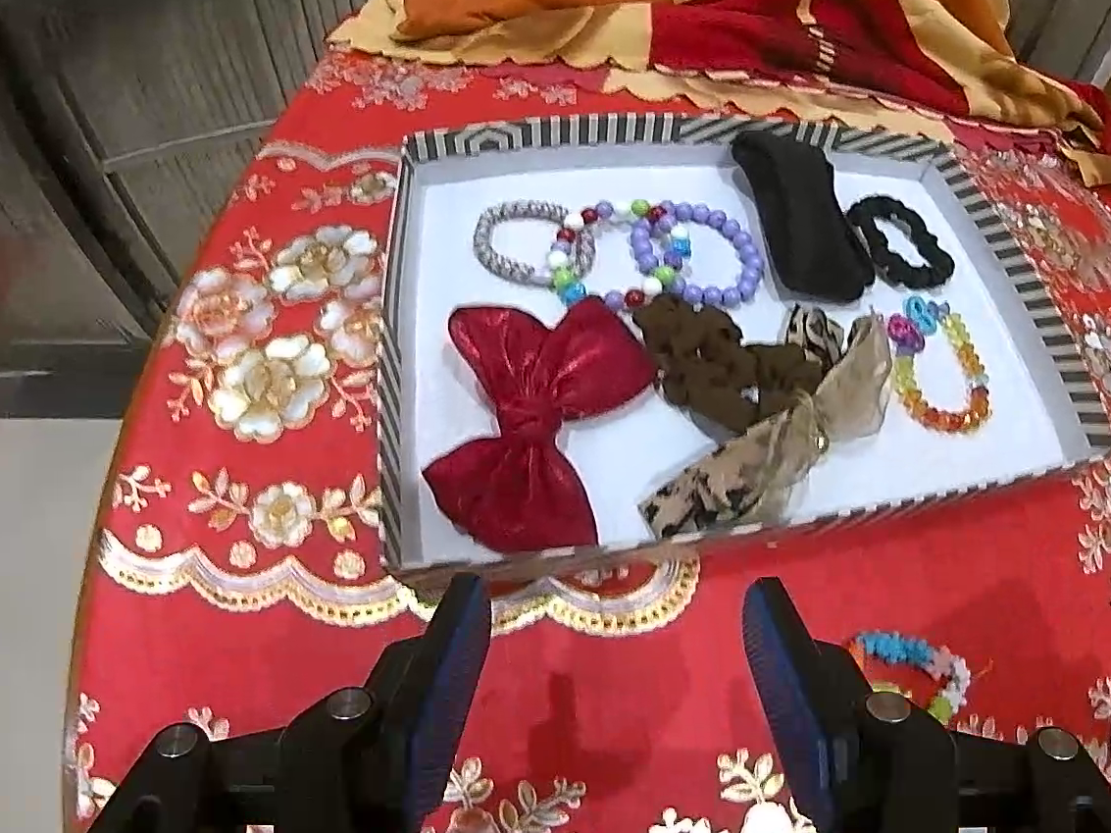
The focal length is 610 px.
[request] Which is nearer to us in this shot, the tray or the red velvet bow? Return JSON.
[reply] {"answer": "red velvet bow"}
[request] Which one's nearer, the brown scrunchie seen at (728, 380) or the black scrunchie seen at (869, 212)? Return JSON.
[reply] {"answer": "brown scrunchie"}
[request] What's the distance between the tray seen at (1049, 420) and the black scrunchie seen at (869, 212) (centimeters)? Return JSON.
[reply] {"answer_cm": 16}
